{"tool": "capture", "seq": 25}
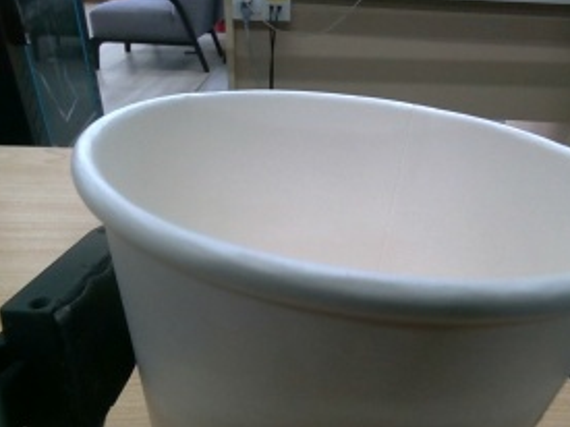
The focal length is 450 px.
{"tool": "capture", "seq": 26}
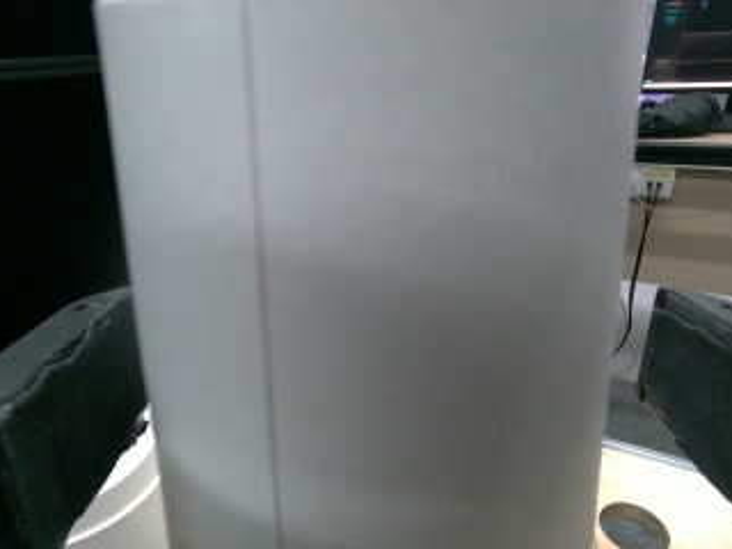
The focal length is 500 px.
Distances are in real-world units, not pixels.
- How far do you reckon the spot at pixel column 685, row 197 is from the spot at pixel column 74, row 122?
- 1.53 m
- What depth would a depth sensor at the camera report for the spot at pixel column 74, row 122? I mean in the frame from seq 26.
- 1.09 m
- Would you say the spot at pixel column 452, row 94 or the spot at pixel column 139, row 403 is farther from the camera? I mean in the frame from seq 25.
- the spot at pixel column 452, row 94
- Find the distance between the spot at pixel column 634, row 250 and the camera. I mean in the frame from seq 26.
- 1.44 m
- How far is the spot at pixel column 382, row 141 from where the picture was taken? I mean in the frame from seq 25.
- 0.12 m
